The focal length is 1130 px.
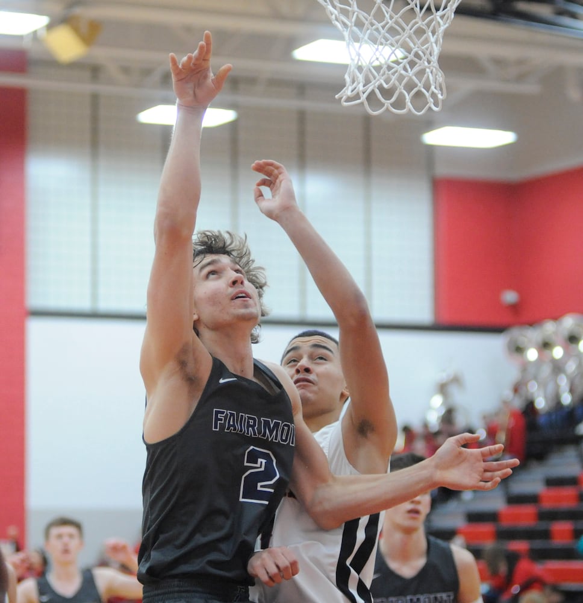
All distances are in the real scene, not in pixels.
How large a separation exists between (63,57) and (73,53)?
13.4 inches

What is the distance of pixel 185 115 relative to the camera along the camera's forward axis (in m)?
3.37

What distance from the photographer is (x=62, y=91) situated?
17062mm

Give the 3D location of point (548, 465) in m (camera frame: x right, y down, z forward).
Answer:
(3.85, 2.45, 16.97)

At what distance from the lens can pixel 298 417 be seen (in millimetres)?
3664

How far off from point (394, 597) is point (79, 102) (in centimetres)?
1331

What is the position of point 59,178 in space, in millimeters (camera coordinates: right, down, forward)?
(-3480, -1842, 17000)

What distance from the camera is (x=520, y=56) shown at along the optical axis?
16.1 meters

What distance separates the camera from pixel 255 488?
3318 mm

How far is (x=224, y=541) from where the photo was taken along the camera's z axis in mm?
3195

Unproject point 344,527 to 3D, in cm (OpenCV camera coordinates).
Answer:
(17, 73, 366)

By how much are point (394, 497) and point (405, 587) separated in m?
2.04

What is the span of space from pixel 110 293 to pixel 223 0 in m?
4.75

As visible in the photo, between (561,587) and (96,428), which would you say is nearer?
(561,587)

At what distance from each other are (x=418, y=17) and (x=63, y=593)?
4414 mm

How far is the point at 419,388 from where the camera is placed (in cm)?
1862

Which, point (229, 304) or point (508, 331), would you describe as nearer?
point (229, 304)

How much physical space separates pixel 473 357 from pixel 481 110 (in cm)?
430

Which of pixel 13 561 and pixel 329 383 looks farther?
pixel 13 561

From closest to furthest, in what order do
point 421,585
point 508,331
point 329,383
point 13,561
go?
point 329,383 < point 421,585 < point 13,561 < point 508,331

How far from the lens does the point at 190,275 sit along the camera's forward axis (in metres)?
3.23

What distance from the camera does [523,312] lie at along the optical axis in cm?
2008

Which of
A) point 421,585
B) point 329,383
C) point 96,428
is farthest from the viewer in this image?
point 96,428
